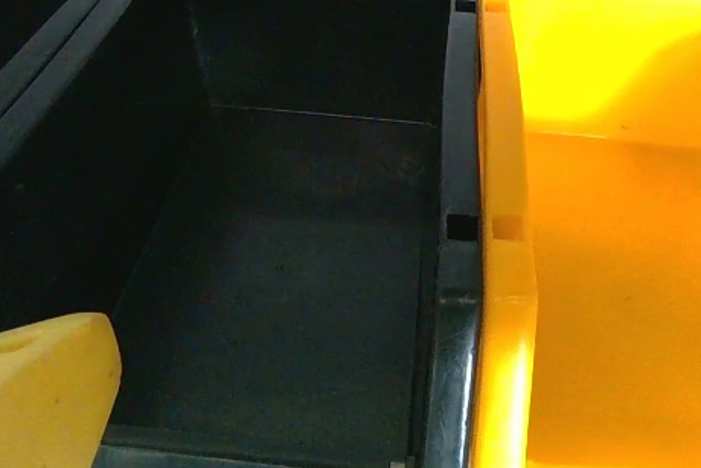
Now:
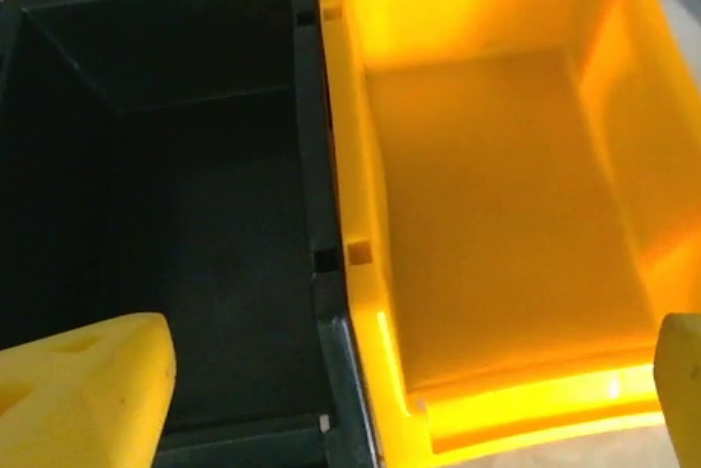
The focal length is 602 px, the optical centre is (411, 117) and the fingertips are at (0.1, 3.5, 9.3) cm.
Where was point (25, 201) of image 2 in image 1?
[103, 120]
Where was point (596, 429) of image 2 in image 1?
out of view
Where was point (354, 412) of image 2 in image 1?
[448, 454]
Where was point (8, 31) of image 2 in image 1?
out of view
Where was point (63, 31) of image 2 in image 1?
out of view
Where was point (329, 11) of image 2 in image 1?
[493, 5]
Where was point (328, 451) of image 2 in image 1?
out of view
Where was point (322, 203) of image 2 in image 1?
[464, 162]
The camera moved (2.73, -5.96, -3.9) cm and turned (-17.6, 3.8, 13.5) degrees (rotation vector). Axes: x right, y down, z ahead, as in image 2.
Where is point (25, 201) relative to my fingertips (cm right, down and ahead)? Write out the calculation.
In image 1: (103, 120)
Lens distortion: small
Without the rotation = (103, 120) rotated by (17.6, -3.8, -13.5) degrees = (29, 11)
Disparity in y = 11 - 201 = -190 px
Pixels from centre = 11 - 117 = -106 px
Depth = (focal length * move down - pixels from centre * move ahead) / disparity = (602 * (-5.96) - (-106) * (-3.9)) / (-190) = (-3587.92 - 413.4) / (-190) = -4001.32 / (-190) = 21.1 cm
Right of the camera ~ -13.7 cm
Down from the camera ~ 3.0 cm
From the fingertips = (right, down, depth) - fingertips = (-13.7, 3.0, 21.1) - (0.1, 3.5, 9.3) = (-13.8, -0.5, 11.8) cm
Between the fingers? no
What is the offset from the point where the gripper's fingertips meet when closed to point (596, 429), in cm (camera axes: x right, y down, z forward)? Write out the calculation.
In image 1: out of view, so can't triangulate
Depth by eye ~ 19.0 cm
Right of the camera = (x - centre x) * depth / focal length = (596 - 411) * 19.0 / 602 = 5.8 cm
Down from the camera = (y - centre y) * depth / focal length = (429 - 117) * 19.0 / 602 = 9.8 cm
From the fingertips = (right, down, depth) - fingertips = (5.8, 9.8, 19.0) - (0.1, 3.5, 9.3) = (5.7, 6.3, 9.7) cm
Between the fingers? no
